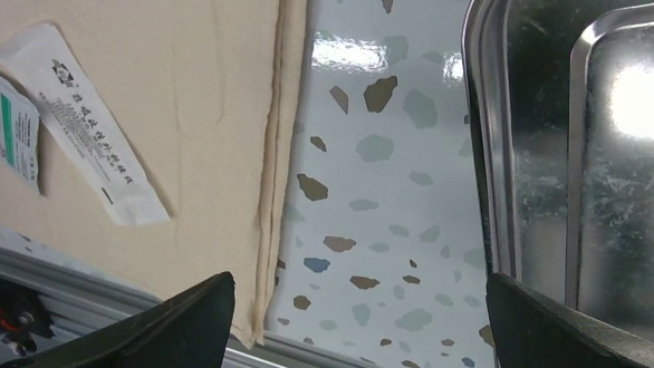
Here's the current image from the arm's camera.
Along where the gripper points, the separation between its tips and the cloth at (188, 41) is 122 millimeters.
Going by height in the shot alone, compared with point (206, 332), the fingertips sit higher.
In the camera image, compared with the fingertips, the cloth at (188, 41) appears higher.
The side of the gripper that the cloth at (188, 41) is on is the left.
